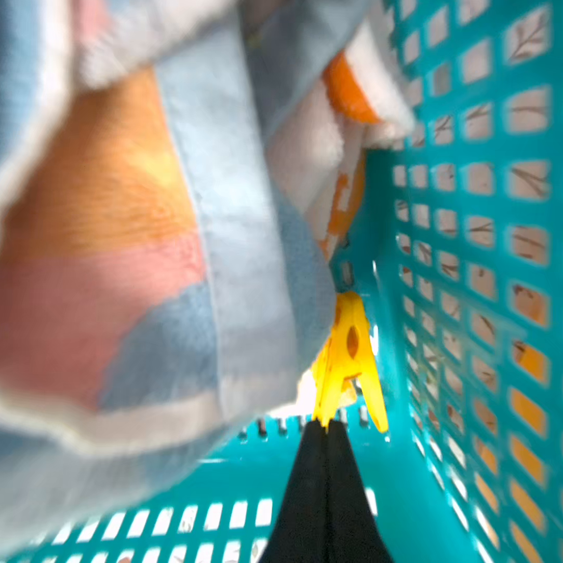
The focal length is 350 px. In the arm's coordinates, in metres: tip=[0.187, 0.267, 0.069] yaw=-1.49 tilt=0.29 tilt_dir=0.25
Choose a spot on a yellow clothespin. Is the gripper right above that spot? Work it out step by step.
Yellow clothespin: pixel (344, 362)
Going straight down, the gripper lands at: (331, 380)
Error right in the picture ≈ 0.004 m
Error up in the picture ≈ 0.006 m
Picture right, in the arm's axes = (cos(yaw), sin(yaw)) = (cos(-1.49), sin(-1.49)) = (0.081, -0.997)
Picture up, in the arm's axes = (-sin(yaw), cos(yaw)) = (0.997, 0.081)
Move = error right × picture right + error up × picture up = 0.004 × (0.081, -0.997) + 0.006 × (0.997, 0.081) = (0.006, -0.004) m
New position = tip + move = (0.187, 0.267) + (0.006, -0.004) = (0.193, 0.263) m
Length of the move = √(0.006² + (-0.004)²) = 0.007 m
Lined up (within 0.02 m)? 0.007 < 0.02, so yes
